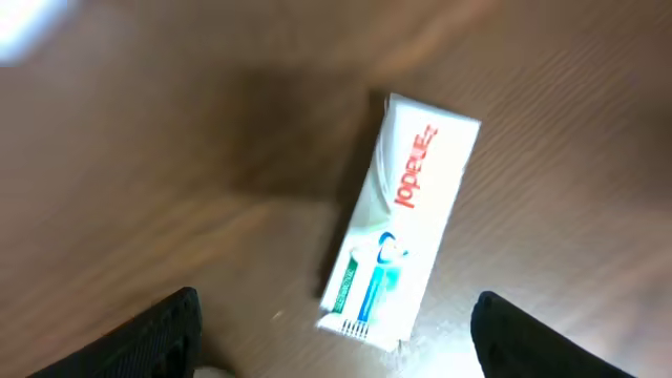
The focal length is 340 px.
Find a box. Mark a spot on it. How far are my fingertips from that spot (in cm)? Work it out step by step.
Where the fingertips would meet: at (335, 309), depth ≈ 9.5 cm
Box: at (404, 227), depth ≈ 17.0 cm
Ahead = object depth − fingertip depth = 17.0 − 9.5 = 7.5 cm
Right of the fingertips ≈ 3.4 cm
Down from the fingertips ≈ -1.5 cm
Straight-line distance = √(ahead² + right² + down²) = √(7.5² + 3.4² + (-1.5)²) = 8.4 cm
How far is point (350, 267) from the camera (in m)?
0.171
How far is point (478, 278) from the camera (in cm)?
19.1
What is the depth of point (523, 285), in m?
0.189
